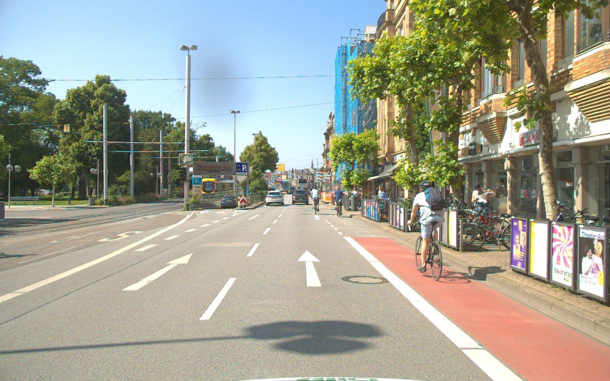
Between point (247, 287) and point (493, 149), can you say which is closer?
point (247, 287)

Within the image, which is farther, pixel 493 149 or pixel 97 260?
pixel 493 149

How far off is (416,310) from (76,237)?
16.5 meters

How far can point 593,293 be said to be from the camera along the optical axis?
22.8 feet

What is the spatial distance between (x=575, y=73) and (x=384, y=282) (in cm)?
986

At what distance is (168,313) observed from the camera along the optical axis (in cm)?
674

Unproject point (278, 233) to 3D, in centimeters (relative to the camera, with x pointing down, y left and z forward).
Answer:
(163, 116, 1911)

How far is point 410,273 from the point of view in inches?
402

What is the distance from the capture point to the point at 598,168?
50.3 feet

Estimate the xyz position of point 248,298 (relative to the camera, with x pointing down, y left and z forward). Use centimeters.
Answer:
(155, 89, 749)

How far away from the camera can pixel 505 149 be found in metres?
20.8

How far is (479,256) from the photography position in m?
12.0

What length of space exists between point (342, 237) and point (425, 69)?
6099mm

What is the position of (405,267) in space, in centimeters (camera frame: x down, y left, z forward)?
(165, -206, 1104)

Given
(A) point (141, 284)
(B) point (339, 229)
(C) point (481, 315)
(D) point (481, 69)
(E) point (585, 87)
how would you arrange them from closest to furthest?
(C) point (481, 315) → (A) point (141, 284) → (E) point (585, 87) → (D) point (481, 69) → (B) point (339, 229)

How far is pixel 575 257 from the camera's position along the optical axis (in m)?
7.47

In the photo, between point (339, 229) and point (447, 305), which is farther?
point (339, 229)

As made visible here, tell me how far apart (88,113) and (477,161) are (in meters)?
54.9

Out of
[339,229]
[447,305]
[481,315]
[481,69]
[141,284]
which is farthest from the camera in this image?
[339,229]

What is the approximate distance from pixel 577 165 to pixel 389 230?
727 centimetres

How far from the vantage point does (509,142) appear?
20.4 m

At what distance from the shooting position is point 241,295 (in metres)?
7.82

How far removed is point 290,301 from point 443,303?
7.29 ft
